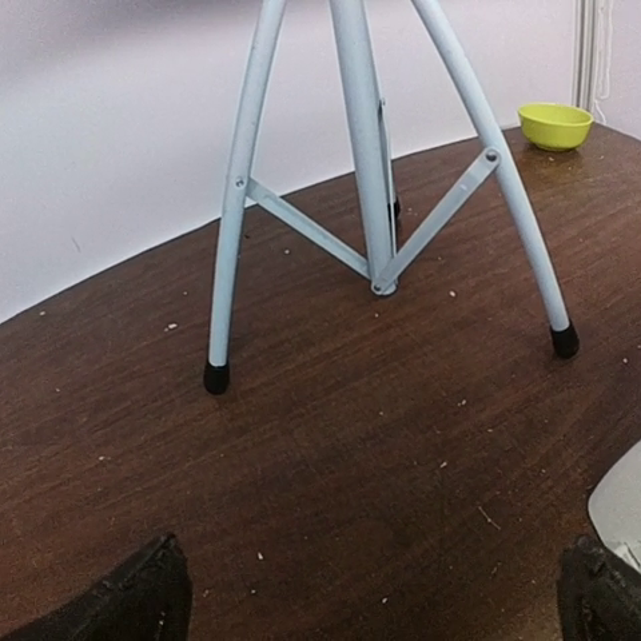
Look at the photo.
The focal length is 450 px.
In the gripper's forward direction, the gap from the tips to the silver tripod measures 26.0 centimeters.
